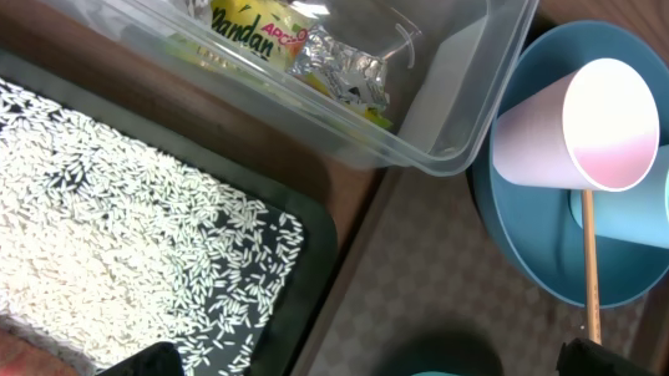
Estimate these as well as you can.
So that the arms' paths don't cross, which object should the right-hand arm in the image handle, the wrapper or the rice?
the wrapper
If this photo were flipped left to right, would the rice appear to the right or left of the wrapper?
right
